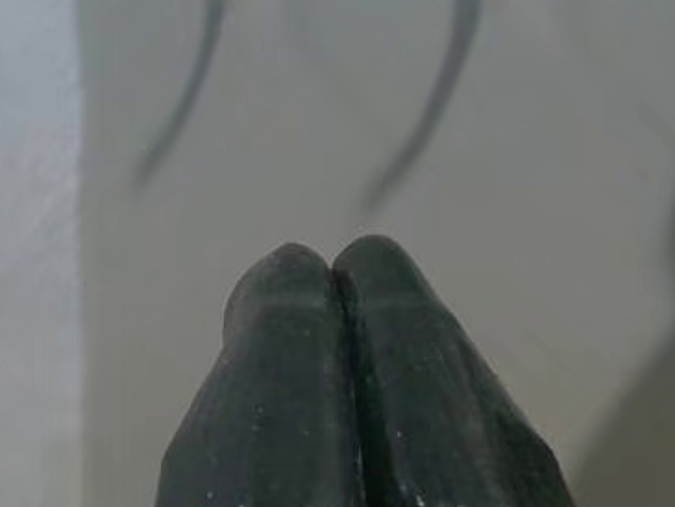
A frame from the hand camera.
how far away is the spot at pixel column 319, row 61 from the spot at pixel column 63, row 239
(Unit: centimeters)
Straight line: 9 cm.

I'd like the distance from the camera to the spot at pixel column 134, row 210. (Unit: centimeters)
I'd say 20 cm.

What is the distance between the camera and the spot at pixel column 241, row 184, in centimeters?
The spot at pixel column 241, row 184 sits about 18 cm away.

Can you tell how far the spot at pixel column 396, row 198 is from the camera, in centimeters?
Its depth is about 17 cm.

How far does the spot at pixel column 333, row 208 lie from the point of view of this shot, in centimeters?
About 17 cm.

